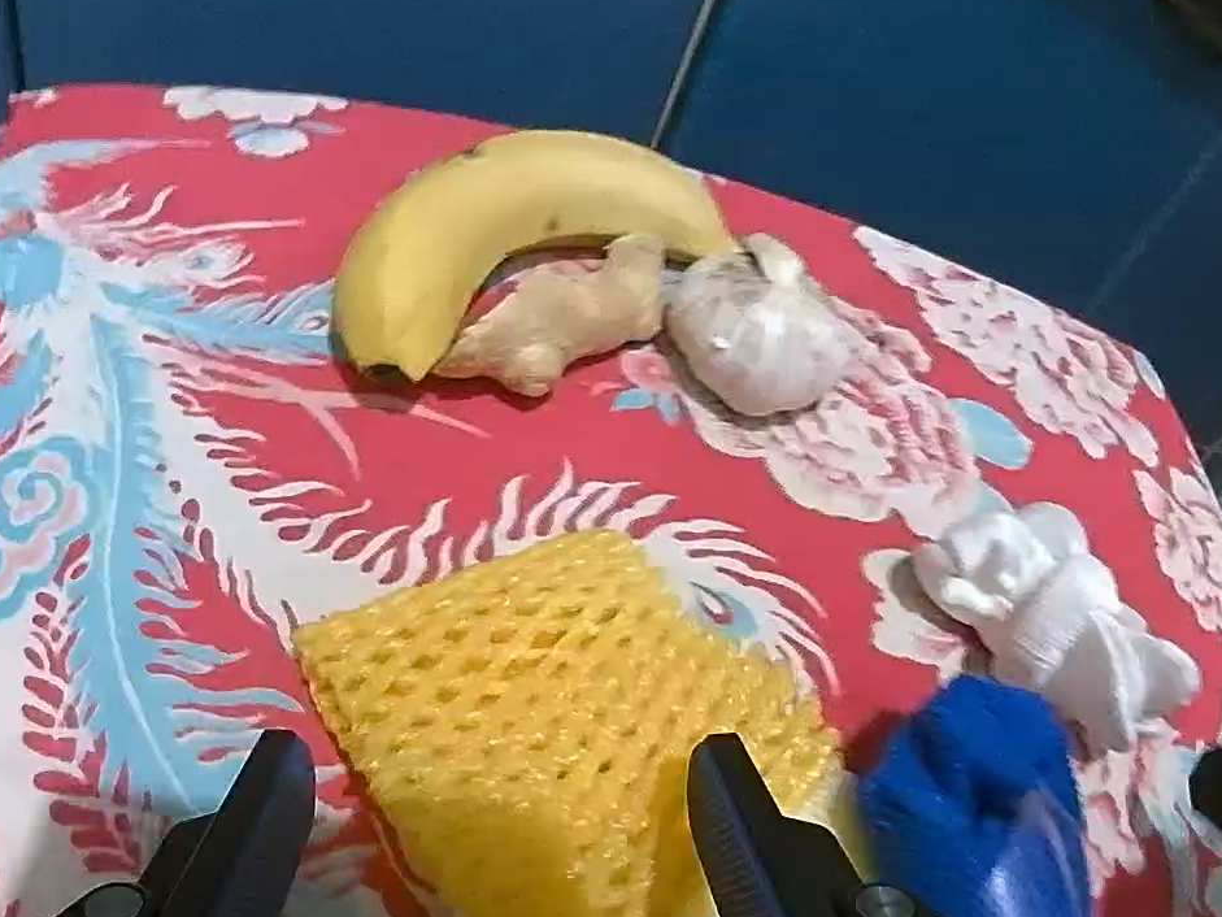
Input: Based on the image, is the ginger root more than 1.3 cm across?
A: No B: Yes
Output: B
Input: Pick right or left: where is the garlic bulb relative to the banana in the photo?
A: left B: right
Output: B
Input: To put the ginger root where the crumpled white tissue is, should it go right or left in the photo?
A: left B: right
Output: B
